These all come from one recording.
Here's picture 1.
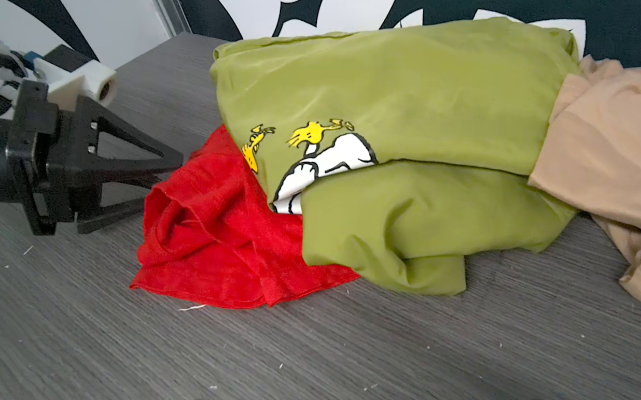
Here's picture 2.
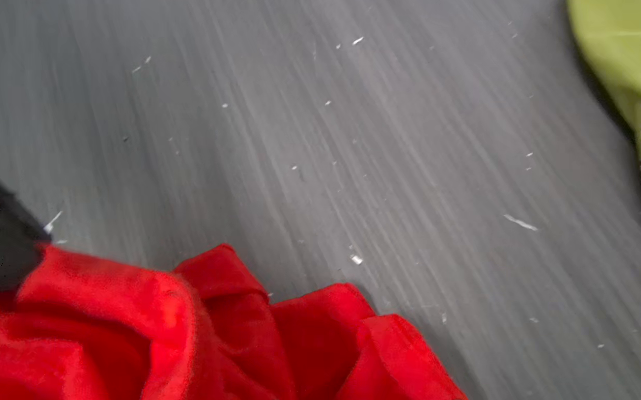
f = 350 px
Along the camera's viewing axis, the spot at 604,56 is 23.0 cm out.
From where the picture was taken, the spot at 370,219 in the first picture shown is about 20.1 cm away.
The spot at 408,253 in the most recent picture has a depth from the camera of 21.4 cm.
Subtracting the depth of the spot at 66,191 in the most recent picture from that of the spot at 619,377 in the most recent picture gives -5.7 cm.
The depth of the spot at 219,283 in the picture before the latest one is 27.3 cm.
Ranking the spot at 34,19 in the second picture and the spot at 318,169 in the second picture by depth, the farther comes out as the spot at 34,19 in the second picture.
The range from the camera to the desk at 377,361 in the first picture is 21.0 cm.
